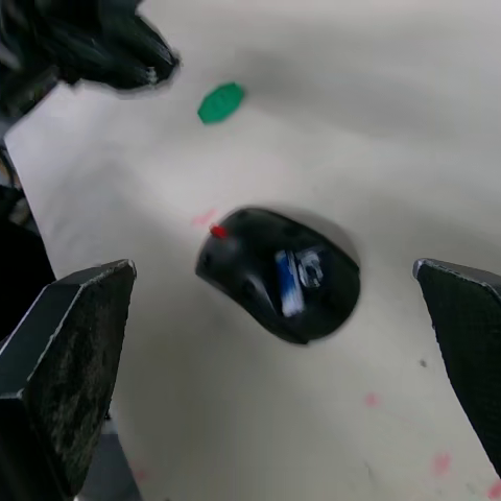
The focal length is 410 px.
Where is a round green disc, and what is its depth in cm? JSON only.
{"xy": [221, 101], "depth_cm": 35.8}
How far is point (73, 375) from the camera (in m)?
0.066
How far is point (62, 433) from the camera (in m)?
0.062
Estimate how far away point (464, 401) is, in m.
0.081
